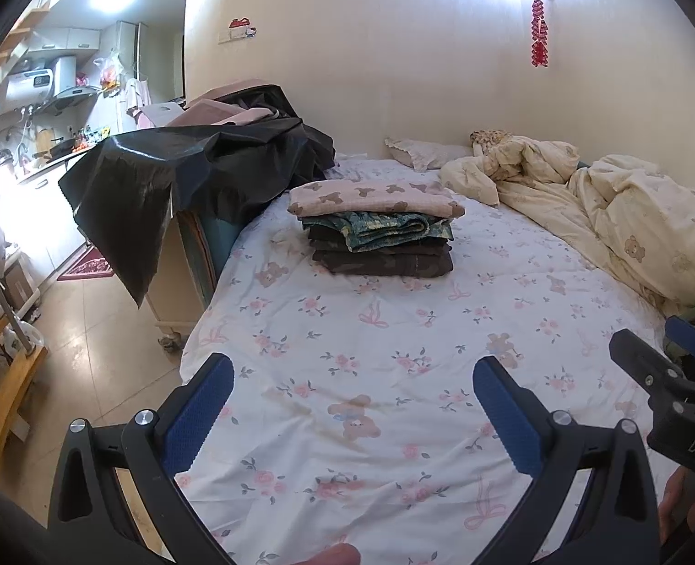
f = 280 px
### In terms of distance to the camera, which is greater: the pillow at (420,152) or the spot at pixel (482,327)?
The pillow at (420,152).

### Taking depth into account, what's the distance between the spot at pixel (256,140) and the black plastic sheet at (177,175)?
35.8 centimeters.

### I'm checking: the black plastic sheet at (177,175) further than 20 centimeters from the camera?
Yes.

